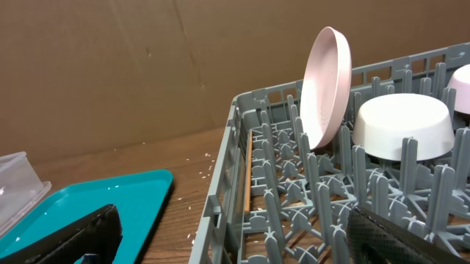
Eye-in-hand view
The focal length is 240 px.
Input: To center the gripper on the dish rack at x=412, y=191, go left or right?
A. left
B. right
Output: B.
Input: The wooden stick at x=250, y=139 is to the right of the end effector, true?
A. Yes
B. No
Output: A.
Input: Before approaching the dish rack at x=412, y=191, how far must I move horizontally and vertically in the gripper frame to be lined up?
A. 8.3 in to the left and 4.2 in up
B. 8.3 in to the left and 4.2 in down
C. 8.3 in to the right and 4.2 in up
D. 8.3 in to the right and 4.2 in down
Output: D.
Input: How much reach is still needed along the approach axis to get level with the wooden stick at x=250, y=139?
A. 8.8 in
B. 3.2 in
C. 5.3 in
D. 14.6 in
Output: D.
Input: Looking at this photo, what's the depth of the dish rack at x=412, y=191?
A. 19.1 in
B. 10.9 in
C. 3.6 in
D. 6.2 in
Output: B.
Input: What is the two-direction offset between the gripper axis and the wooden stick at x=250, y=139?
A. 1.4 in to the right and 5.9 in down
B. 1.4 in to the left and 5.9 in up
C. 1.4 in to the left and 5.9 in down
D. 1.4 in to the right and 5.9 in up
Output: A.
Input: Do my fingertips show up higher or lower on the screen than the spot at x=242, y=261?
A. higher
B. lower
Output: A.
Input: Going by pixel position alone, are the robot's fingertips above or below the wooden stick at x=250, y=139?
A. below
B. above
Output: A.
